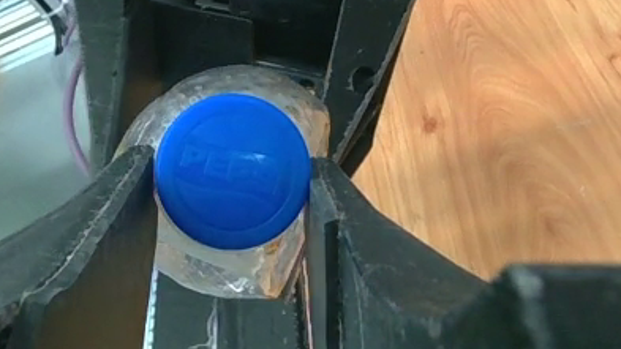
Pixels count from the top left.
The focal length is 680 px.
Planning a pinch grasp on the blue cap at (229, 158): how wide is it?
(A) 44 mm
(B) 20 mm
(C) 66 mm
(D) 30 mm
(D)
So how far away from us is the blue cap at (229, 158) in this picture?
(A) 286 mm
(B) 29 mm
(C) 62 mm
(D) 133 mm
(D)
